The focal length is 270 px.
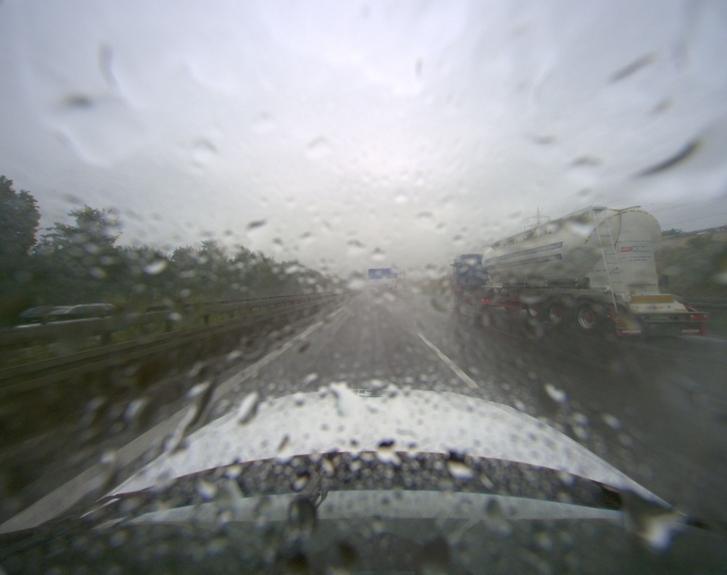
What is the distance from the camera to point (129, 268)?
103ft

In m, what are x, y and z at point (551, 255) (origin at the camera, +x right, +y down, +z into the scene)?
(6.28, -1.05, 9.35)

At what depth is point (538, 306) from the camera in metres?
10.5

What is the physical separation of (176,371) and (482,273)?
680 inches

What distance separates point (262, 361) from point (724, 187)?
16.2 metres

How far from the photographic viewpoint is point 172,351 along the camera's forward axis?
18.1ft

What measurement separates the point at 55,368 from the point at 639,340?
11.4 m

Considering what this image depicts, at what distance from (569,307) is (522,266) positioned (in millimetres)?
2811

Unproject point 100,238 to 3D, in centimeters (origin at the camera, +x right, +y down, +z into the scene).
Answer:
(-3020, -529, 3067)

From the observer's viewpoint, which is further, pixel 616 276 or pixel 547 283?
pixel 547 283

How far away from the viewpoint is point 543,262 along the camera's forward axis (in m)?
9.90

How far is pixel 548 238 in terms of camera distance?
32.3 feet

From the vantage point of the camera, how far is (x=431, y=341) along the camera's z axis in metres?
7.43

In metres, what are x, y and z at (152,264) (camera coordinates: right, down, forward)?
(-29.29, -2.93, 36.80)

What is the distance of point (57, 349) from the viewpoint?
230 inches

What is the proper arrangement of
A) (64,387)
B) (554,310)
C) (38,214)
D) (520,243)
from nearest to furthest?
(64,387)
(554,310)
(520,243)
(38,214)

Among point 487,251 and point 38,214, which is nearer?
point 487,251

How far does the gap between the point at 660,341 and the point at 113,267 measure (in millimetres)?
43114

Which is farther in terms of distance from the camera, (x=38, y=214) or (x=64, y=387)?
(x=38, y=214)

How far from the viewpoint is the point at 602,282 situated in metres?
7.69

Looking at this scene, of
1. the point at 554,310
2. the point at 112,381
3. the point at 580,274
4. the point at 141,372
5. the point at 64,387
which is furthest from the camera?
the point at 554,310

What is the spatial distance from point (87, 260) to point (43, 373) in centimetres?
3527

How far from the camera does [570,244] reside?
8.62 meters
